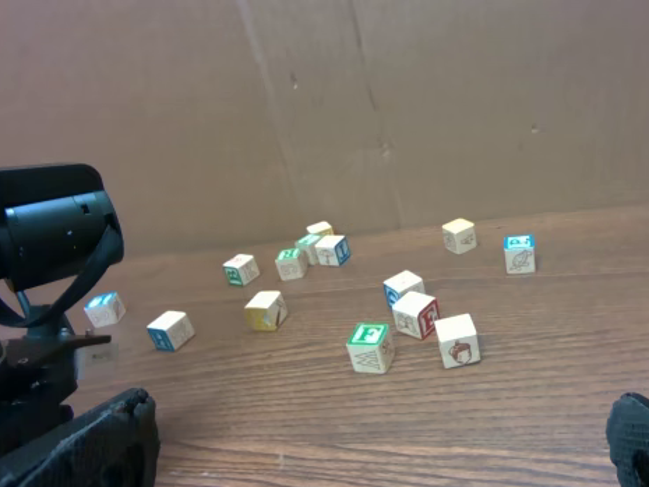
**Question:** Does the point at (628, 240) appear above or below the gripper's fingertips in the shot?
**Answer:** Above

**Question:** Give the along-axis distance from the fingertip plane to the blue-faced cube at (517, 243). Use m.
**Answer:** 0.367 m

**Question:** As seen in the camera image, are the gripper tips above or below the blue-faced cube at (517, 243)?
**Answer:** Below

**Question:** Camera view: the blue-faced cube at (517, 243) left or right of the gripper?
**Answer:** Right

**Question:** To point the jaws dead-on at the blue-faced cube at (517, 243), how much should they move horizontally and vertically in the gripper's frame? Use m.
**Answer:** Right: 0.128 m and down: 0.122 m

